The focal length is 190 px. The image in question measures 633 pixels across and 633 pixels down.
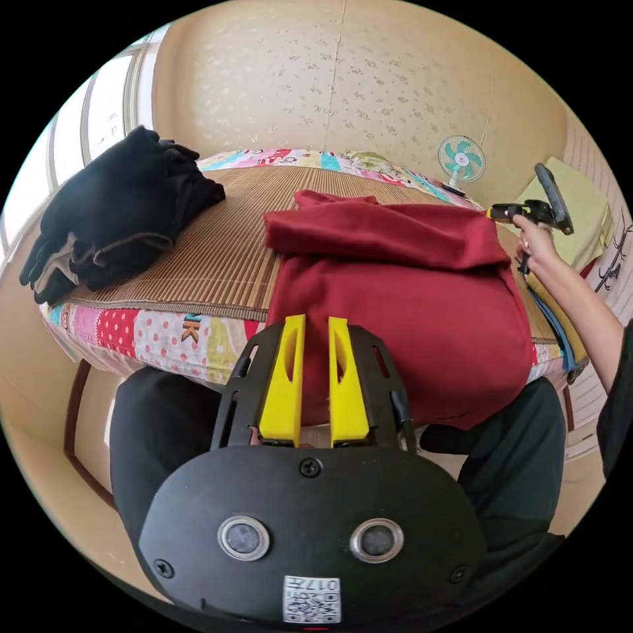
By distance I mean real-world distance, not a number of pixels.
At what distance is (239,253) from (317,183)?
48.3 cm

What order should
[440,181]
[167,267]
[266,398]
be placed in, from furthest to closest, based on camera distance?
[440,181] > [167,267] > [266,398]

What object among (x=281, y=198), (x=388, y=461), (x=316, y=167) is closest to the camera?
(x=388, y=461)

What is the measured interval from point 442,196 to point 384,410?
126.3 centimetres

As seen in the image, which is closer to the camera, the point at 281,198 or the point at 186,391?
the point at 186,391

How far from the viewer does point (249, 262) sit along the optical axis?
241mm

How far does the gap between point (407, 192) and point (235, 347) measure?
0.901 m

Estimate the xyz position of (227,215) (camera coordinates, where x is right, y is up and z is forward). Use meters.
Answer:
(-0.199, 0.232, 0.337)

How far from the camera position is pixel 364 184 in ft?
2.035

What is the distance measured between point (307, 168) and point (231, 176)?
34.3 cm

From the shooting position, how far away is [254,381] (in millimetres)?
79

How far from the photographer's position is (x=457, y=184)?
3.353ft

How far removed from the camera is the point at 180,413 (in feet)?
0.516

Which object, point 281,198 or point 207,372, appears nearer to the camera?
point 207,372

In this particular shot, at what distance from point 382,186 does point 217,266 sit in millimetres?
786

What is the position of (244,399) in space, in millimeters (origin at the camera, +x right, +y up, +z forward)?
(-31, -32, 71)

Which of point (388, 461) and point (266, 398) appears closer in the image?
point (388, 461)

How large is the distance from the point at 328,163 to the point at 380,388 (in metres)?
1.199

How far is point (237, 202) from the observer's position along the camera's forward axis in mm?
386

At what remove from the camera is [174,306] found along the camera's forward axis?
0.592 feet

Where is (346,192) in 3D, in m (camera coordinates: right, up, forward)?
(0.087, 0.413, 0.509)

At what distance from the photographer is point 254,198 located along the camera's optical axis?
40.4cm

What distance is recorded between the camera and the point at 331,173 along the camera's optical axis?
2.158 feet
